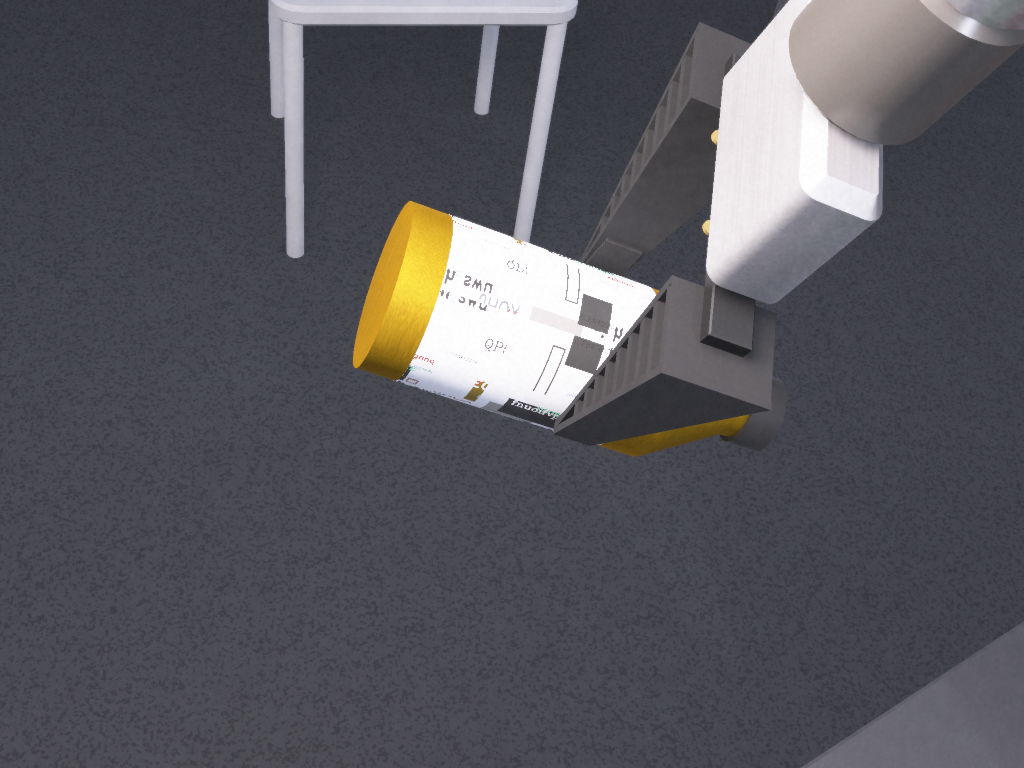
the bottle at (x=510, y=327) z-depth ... 42.5 cm.
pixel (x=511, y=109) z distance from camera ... 235.7 cm.
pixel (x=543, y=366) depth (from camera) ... 43.1 cm.
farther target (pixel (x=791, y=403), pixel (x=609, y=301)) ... Pixel (x=791, y=403).
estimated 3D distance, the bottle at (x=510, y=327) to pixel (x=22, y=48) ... 217.1 cm.
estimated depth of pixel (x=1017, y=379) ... 202.1 cm.
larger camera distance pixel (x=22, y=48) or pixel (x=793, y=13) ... Pixel (x=22, y=48).
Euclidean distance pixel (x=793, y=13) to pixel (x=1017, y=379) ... 184.3 cm.
